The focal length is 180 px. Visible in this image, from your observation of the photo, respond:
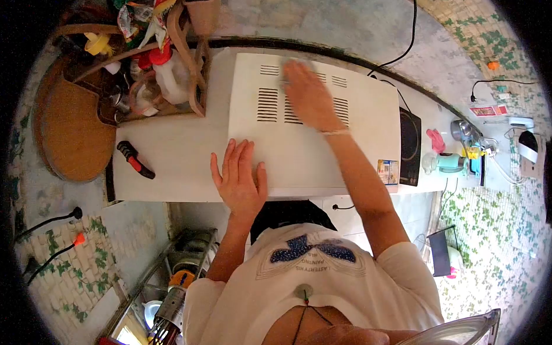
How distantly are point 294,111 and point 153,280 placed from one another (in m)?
0.972

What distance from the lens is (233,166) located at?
0.309 metres

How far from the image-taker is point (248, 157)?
0.313 m

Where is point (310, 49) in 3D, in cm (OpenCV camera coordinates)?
(13.2, -49.4, 58.9)

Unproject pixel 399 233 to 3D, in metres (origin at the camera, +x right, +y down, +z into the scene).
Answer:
(0.224, 0.108, 0.257)

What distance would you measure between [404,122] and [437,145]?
0.372 meters

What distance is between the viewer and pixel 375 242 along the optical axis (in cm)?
27.3

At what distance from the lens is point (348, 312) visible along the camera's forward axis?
15.8 cm

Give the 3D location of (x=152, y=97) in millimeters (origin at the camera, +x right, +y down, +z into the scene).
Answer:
(-439, -272, 491)

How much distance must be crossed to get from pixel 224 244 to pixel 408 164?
0.822m

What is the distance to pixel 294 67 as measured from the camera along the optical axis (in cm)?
34.4

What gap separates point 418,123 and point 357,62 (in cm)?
44.5

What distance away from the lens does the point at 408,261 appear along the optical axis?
0.197 m

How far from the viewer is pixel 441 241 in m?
1.319

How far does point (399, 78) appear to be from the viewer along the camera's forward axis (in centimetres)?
68.4

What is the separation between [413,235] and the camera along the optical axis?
6.041ft
